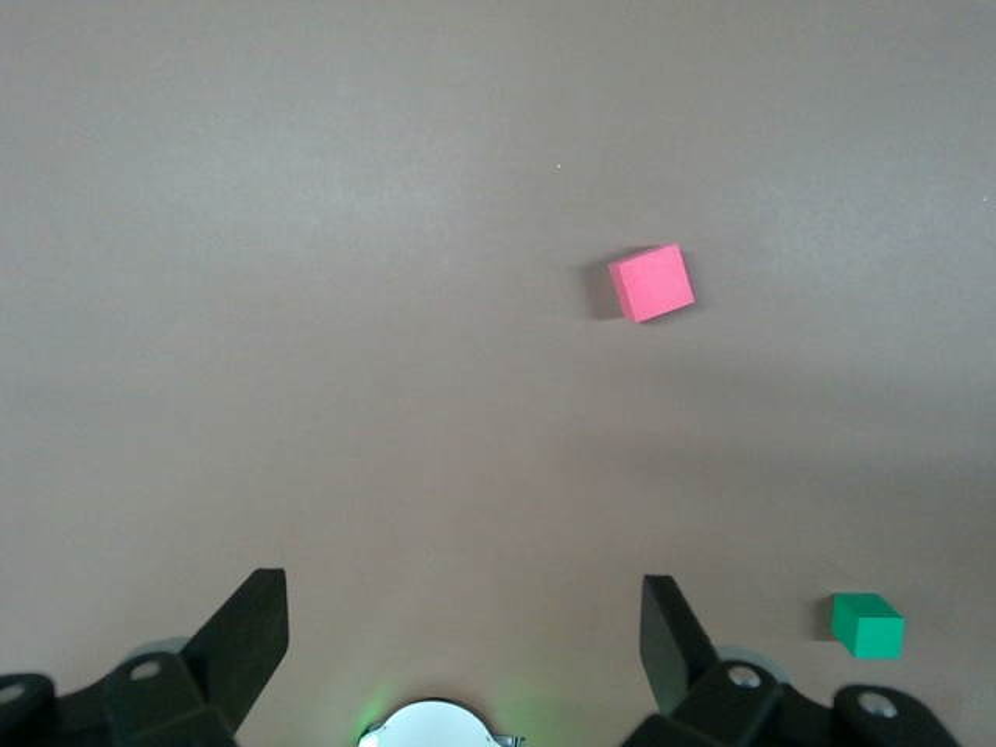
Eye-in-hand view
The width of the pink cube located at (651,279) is 6.5 cm.
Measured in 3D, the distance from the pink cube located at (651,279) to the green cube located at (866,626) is 44.6 cm.
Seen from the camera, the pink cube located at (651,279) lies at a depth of 57.4 cm.
